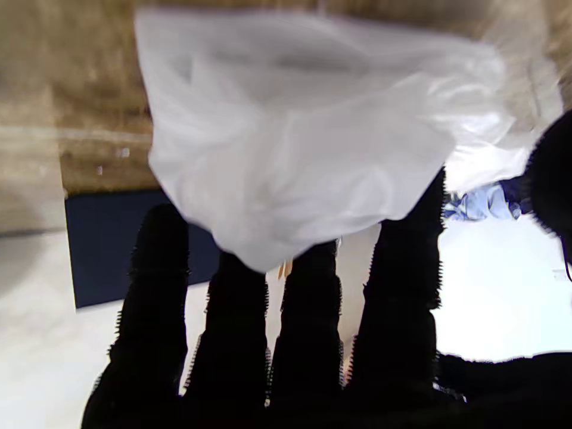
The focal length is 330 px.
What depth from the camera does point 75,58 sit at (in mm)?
77

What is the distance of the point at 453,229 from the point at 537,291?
1.205 feet

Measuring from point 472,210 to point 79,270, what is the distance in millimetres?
1341

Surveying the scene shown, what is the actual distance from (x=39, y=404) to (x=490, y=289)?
4.485 ft

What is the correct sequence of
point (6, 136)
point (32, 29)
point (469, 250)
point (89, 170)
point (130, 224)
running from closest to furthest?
point (32, 29)
point (6, 136)
point (89, 170)
point (130, 224)
point (469, 250)

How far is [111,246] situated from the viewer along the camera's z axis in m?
0.223

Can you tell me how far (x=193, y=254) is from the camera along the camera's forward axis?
0.806ft

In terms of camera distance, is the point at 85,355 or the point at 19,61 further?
the point at 85,355

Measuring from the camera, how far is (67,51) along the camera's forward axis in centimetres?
7.4

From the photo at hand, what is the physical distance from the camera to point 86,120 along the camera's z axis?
0.361 ft

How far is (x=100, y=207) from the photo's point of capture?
0.737 feet

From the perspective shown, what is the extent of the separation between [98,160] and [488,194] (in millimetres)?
1320

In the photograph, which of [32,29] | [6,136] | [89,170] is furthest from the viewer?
[89,170]

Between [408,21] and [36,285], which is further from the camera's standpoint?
[36,285]

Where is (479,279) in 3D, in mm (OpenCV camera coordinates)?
(759, 256, 1238)

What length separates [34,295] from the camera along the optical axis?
47.5cm

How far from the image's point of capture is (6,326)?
1.484 feet

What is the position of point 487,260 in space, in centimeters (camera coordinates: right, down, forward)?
(79.6, 18.2, 124.6)

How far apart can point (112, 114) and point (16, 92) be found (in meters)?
0.025

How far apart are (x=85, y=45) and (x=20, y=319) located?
0.537 m

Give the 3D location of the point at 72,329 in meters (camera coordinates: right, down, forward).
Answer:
(-0.320, 0.173, 0.503)

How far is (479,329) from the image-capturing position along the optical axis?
119.6 centimetres

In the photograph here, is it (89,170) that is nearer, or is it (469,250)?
(89,170)
